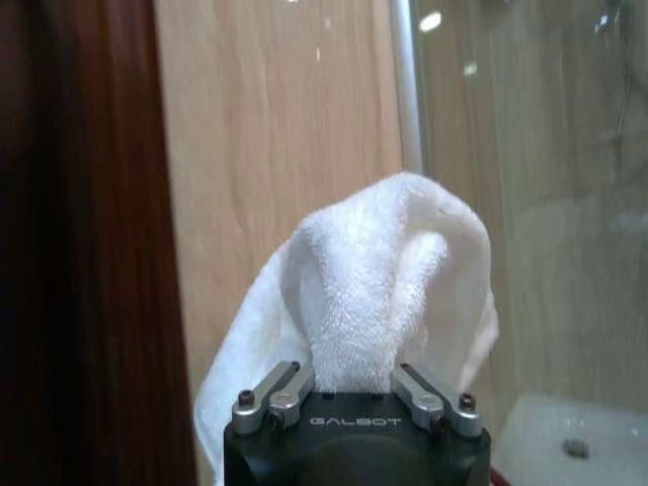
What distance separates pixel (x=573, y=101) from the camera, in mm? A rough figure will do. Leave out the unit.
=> 611
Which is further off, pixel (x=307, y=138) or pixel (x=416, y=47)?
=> pixel (x=416, y=47)
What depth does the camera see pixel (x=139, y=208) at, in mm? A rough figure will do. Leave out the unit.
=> 272
